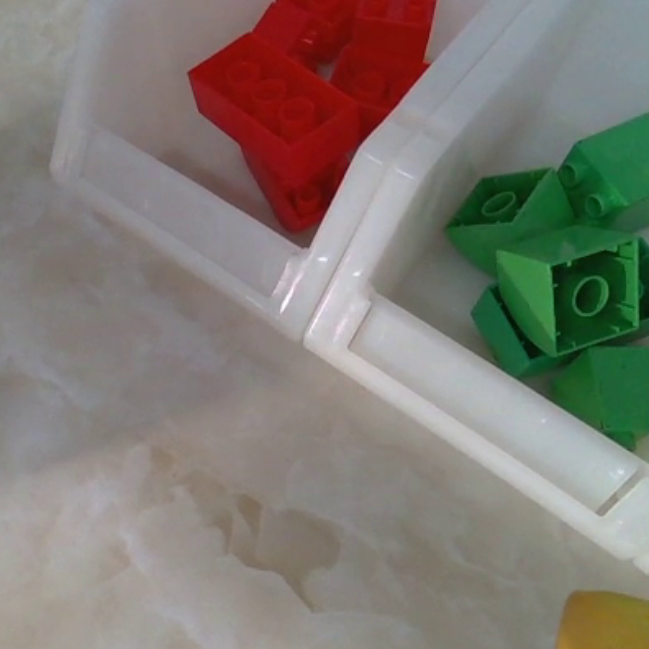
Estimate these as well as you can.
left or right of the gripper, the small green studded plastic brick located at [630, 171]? Right, judging by the image.
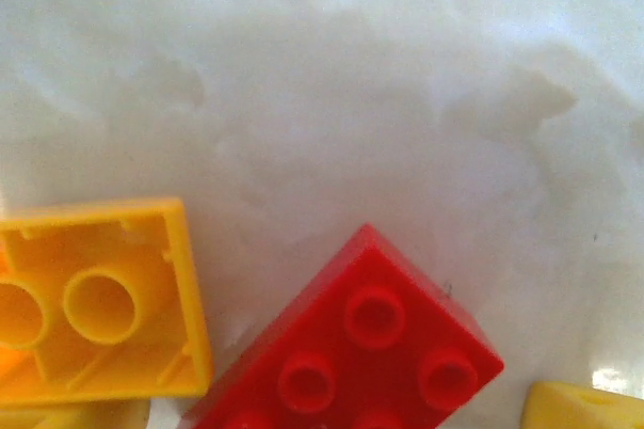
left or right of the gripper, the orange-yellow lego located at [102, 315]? Left, judging by the image.
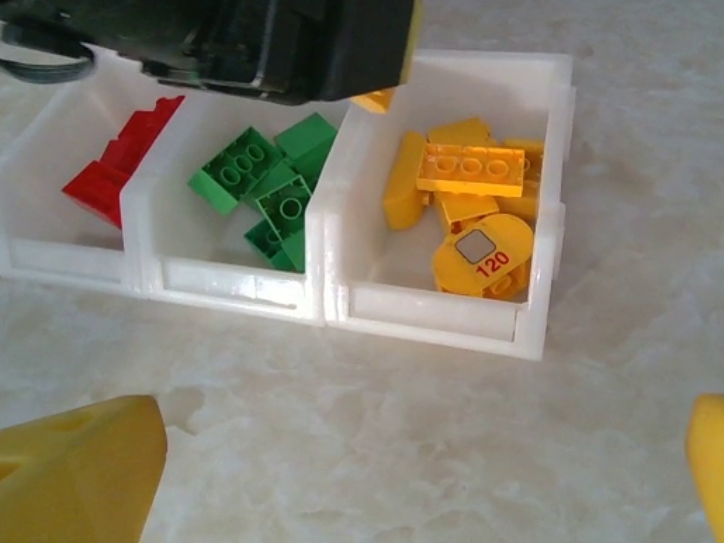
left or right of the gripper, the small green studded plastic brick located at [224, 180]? Left, judging by the image.
